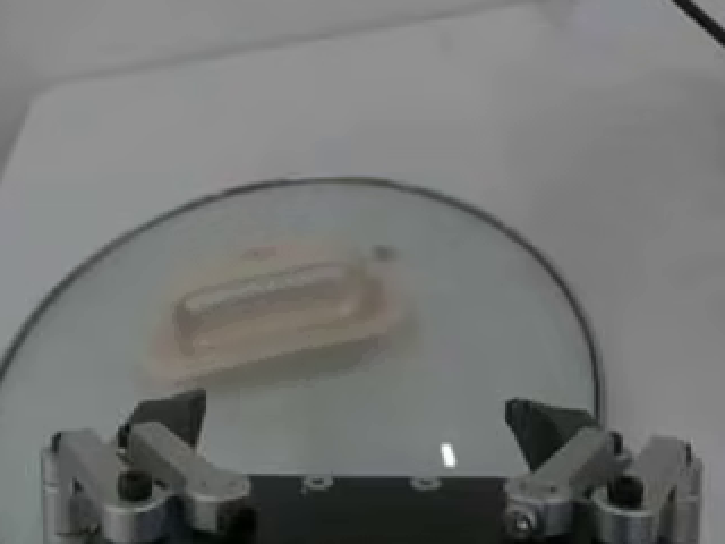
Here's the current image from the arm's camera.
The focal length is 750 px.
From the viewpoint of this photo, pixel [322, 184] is 43.9 centimetres away.
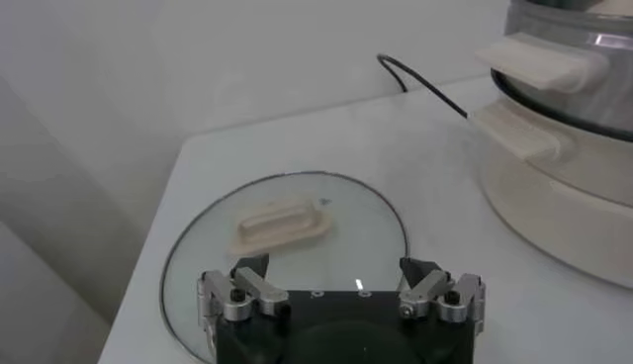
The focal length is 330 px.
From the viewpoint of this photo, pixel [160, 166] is 67.6 centimetres away.
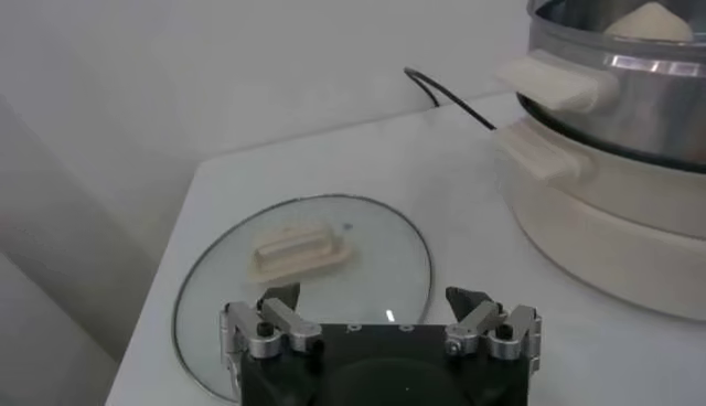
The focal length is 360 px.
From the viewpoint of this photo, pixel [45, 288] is 76.9 centimetres away.
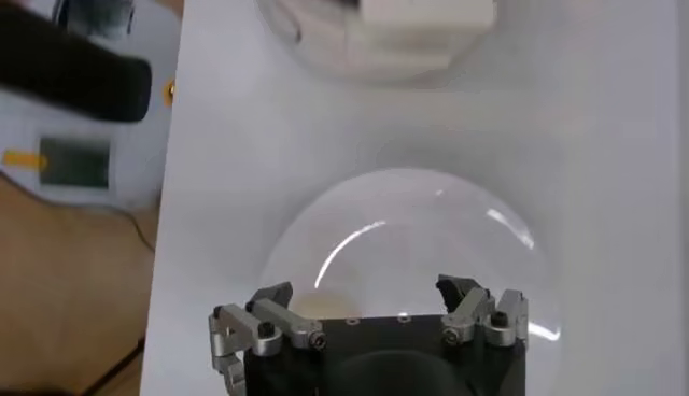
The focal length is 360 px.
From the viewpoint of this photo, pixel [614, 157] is 42.5 centimetres away.
